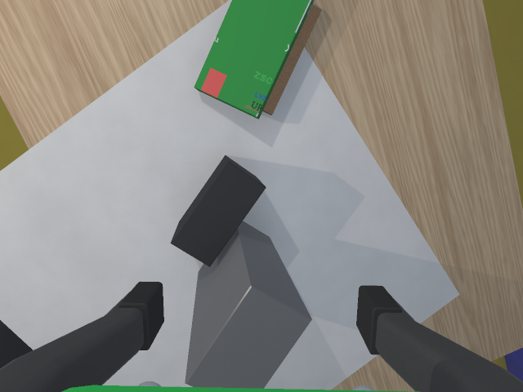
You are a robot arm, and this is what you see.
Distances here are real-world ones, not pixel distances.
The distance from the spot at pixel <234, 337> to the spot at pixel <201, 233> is 11.3 centimeters.
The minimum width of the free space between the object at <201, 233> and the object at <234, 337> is 0.6 centimeters.
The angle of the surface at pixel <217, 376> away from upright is 90 deg.
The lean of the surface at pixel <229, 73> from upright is 75 deg.
